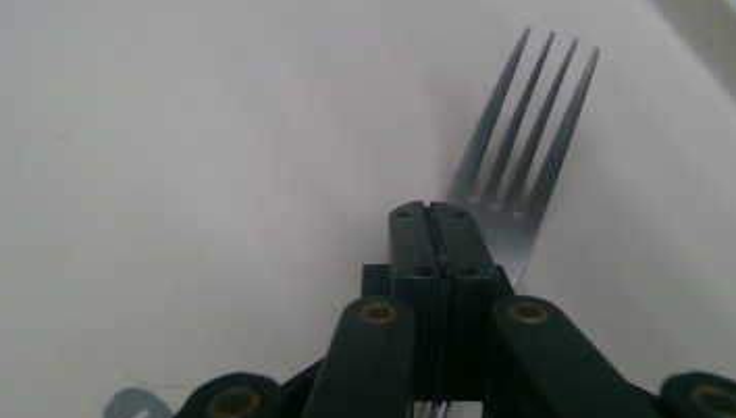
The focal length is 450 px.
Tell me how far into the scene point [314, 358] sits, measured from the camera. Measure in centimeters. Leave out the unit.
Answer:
10.9
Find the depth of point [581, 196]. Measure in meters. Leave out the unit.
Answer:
0.115
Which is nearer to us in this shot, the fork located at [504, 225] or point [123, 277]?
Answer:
fork located at [504, 225]
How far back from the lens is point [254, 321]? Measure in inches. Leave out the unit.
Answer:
4.4
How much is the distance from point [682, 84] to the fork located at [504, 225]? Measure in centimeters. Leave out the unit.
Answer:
7.6
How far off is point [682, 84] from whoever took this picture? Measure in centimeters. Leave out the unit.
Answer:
12.2
